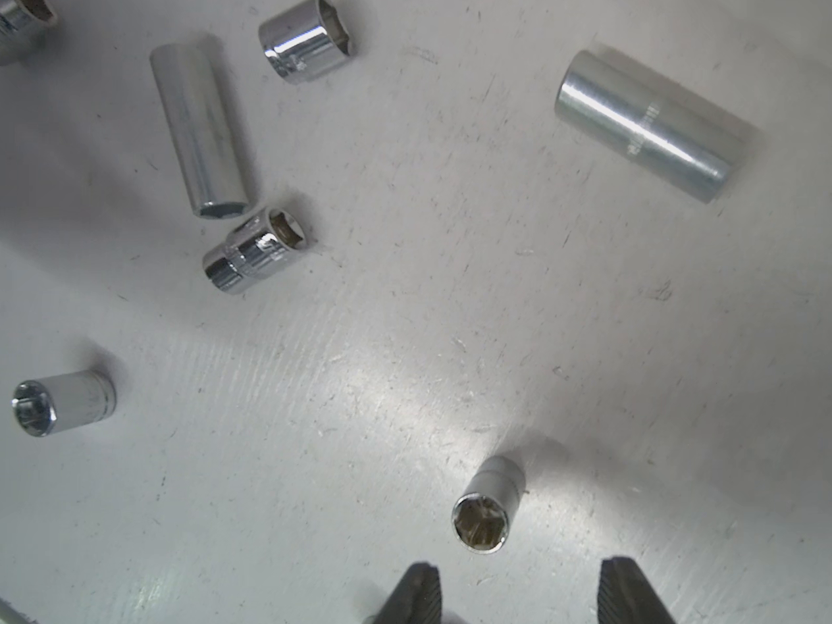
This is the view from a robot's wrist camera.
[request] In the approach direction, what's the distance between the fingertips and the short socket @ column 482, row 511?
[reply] 26 millimeters
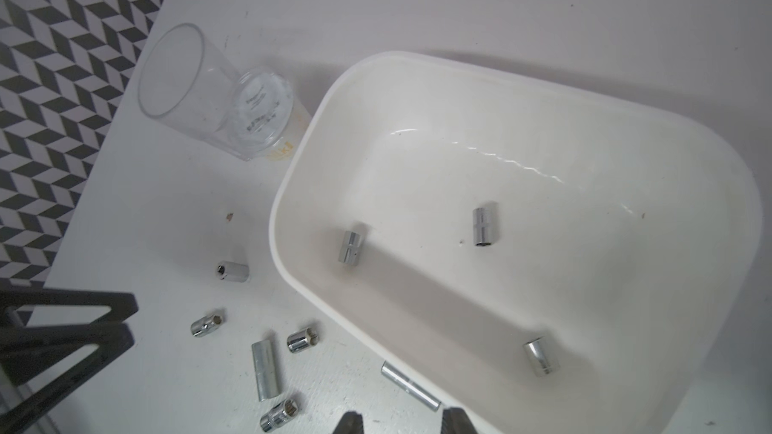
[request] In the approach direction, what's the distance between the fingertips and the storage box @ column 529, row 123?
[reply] 127 millimeters
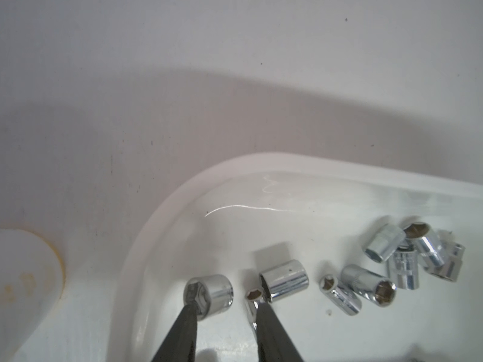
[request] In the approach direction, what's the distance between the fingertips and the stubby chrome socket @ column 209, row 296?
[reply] 11 millimeters
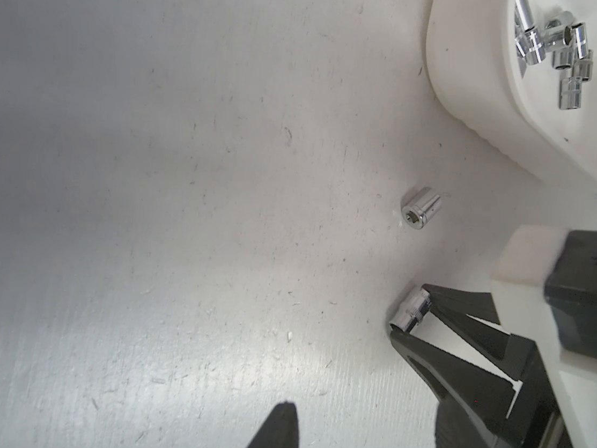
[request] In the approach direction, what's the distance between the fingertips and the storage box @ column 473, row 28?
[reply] 144 millimeters
